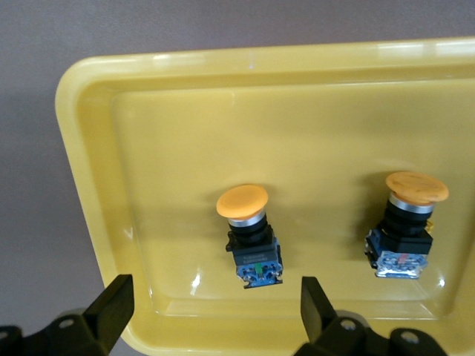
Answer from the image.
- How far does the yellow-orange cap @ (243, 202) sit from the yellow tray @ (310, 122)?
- About 7.6 cm.
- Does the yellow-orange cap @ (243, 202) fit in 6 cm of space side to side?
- Yes.
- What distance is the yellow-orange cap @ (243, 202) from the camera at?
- About 21.0 cm.
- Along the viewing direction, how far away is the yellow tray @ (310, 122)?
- About 21.0 cm.
